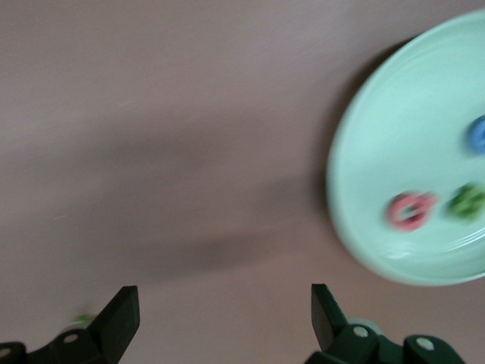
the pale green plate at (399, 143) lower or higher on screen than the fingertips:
Higher
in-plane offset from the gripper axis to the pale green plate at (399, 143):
Right by 0.131 metres, then up by 0.083 metres
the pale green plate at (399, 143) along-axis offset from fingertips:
0.070 metres
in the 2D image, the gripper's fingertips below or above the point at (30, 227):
Below
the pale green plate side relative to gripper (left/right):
Right
